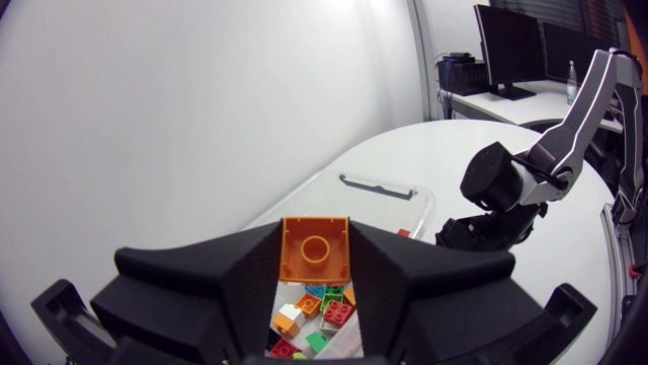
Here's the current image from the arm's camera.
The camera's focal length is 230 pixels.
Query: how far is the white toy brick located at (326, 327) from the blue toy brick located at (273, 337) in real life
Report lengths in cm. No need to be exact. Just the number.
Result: 8
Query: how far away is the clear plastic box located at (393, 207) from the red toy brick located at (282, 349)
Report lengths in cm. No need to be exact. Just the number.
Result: 26
